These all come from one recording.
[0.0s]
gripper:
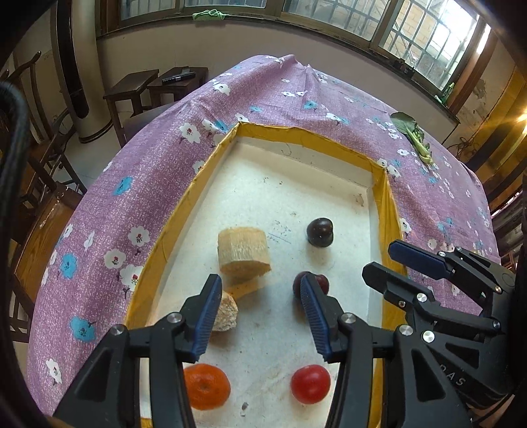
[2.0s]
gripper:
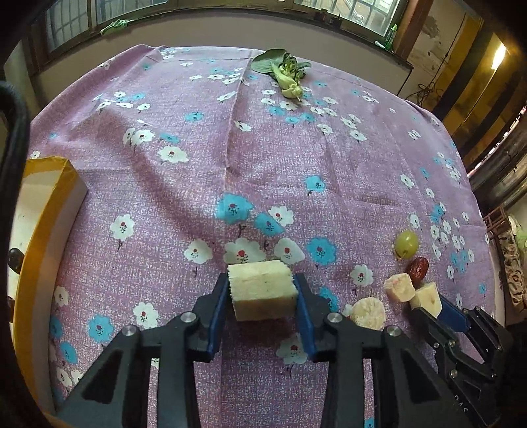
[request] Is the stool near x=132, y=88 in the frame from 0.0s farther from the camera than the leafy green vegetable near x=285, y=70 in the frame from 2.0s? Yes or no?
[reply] yes
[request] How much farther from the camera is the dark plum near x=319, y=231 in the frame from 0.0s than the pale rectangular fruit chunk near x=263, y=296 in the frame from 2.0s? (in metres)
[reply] 0.070
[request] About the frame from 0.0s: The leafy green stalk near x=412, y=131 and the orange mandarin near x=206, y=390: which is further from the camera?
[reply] leafy green stalk
